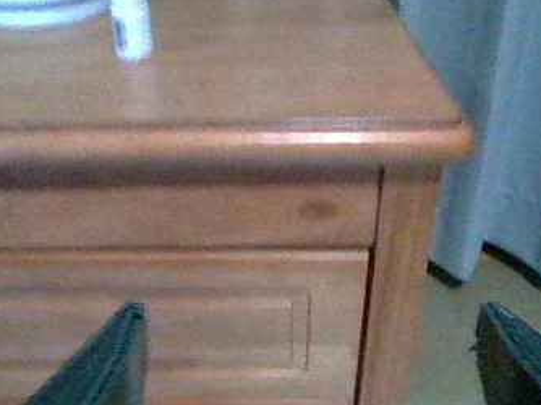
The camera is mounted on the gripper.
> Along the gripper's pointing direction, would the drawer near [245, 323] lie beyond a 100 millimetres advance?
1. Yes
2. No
1
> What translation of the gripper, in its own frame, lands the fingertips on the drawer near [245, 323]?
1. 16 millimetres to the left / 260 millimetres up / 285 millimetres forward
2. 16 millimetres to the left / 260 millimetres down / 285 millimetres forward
2
